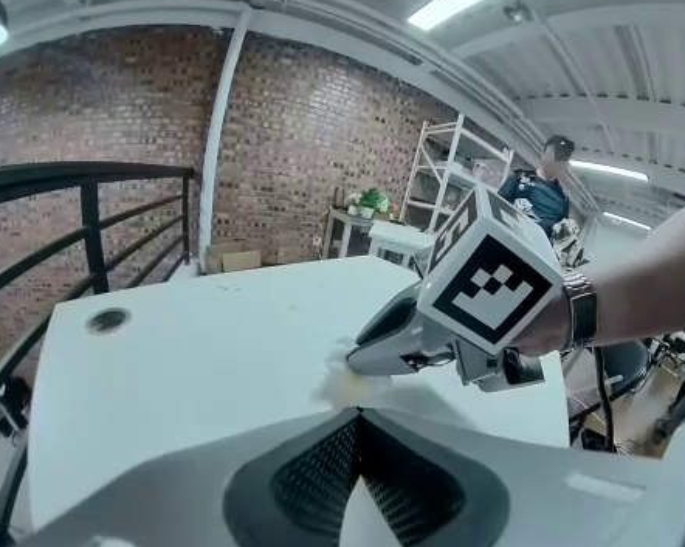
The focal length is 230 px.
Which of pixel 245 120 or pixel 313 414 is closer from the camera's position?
pixel 313 414

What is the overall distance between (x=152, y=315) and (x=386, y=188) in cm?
273.1

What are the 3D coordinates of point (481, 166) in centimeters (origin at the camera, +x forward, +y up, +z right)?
(242.0, 130.5, 161.3)

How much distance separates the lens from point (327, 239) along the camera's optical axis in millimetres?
2598

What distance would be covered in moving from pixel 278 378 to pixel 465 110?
363.0 centimetres

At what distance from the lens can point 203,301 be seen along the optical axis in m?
0.337

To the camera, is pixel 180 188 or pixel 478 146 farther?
pixel 478 146

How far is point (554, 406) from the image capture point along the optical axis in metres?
0.218

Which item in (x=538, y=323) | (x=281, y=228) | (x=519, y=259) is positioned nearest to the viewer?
(x=519, y=259)

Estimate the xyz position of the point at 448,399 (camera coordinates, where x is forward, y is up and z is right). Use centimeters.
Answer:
(22.9, -14.3, 12.1)

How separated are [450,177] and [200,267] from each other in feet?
9.072

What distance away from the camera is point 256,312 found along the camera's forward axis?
0.339 metres

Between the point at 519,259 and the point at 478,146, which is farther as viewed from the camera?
the point at 478,146

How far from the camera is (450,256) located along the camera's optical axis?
123 mm

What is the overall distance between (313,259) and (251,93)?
180.8 centimetres

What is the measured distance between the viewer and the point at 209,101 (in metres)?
1.775

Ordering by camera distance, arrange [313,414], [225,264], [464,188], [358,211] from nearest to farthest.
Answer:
[313,414] < [225,264] < [358,211] < [464,188]

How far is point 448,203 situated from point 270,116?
228.5 cm

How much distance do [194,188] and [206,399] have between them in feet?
7.920

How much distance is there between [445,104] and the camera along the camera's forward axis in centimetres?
249.0

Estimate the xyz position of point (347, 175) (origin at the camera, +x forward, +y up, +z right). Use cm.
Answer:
(247.3, 106.0, 5.0)

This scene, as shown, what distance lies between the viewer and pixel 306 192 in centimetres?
239.6

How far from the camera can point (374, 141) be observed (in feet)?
7.944
